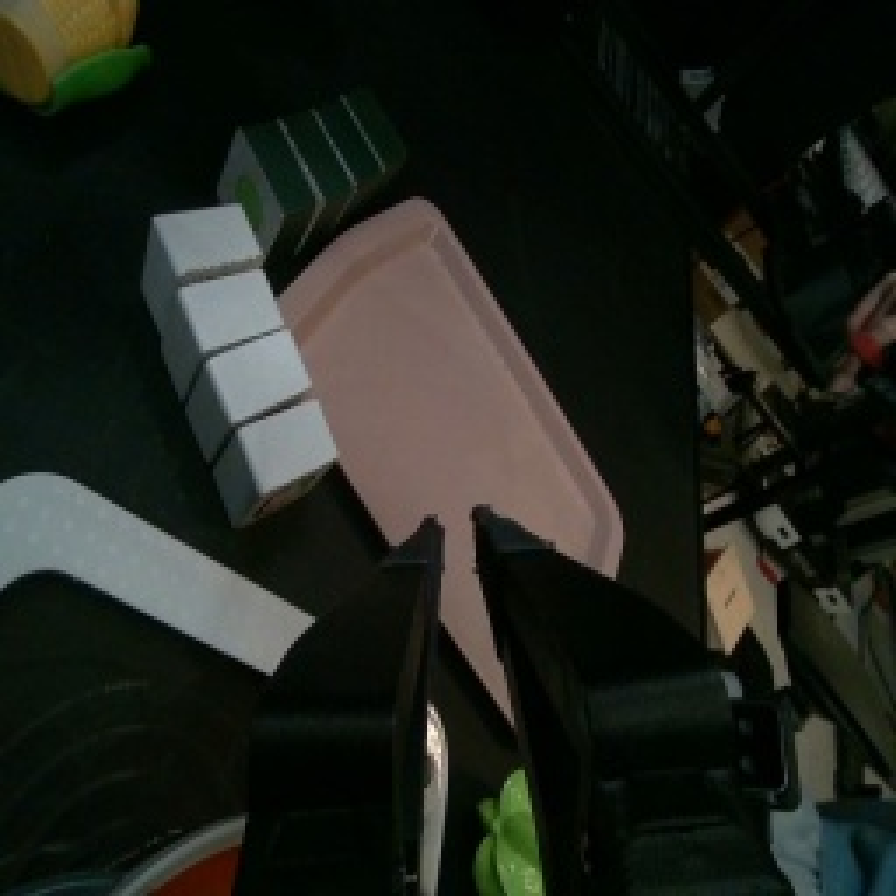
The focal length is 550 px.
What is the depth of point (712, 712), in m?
0.07
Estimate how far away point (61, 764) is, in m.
0.16
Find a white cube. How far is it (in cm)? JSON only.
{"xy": [218, 239], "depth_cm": 20.5}
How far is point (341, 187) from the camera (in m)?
0.25
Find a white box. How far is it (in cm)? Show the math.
Location: (271, 463)
Opposite edges: (217, 486), (331, 440)
Apparent size = √((331 − 217)² + (486 − 440)²) = 123 px
Actual size ≈ 4.6 cm
Distance = focal length × actual size / apparent size = 550 × 4.6 / 123 = 20.6 cm
